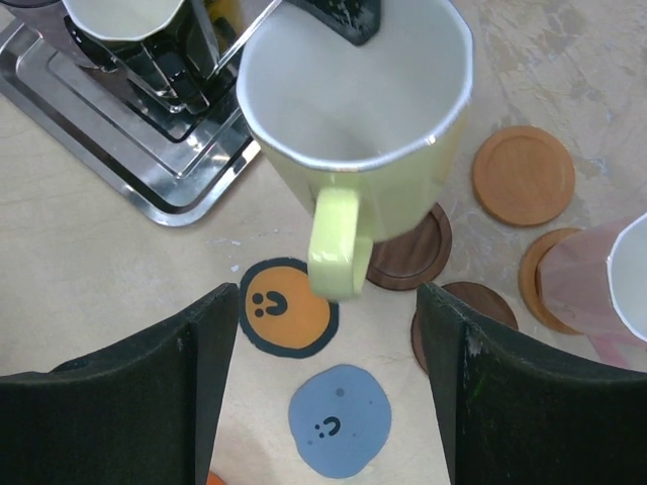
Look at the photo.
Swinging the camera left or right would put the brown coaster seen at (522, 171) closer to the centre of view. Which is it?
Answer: right
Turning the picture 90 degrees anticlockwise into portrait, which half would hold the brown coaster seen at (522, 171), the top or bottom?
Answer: top
